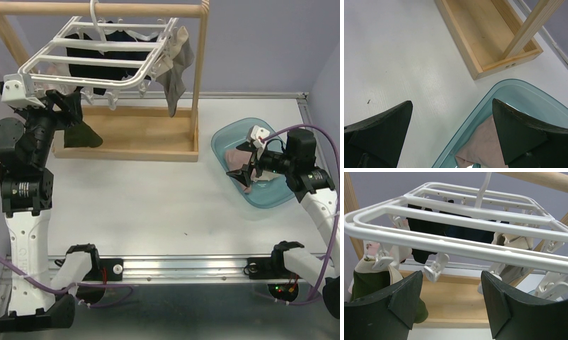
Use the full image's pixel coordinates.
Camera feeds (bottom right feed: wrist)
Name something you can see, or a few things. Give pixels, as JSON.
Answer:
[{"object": "hanger", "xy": [459, 247]}]

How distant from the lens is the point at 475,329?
57.2cm

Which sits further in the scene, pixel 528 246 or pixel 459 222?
pixel 528 246

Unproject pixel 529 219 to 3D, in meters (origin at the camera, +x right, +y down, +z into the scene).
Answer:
(0.141, -0.076, 0.267)

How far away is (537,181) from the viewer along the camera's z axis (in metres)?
0.262

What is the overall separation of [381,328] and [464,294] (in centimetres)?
63.6

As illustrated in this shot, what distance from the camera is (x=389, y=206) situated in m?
0.225

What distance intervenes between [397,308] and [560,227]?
0.295 m

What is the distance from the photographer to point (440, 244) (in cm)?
14.8

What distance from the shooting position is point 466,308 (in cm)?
62.9

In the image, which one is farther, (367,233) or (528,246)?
(528,246)

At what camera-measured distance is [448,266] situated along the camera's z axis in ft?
2.663

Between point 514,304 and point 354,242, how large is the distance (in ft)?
1.234

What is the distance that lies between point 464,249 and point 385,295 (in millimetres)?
90

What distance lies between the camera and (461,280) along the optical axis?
2.320 feet

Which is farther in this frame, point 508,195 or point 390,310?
point 508,195

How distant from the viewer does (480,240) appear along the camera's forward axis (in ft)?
1.544

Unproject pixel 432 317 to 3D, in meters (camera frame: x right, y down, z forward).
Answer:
(-0.102, 0.245, 0.565)
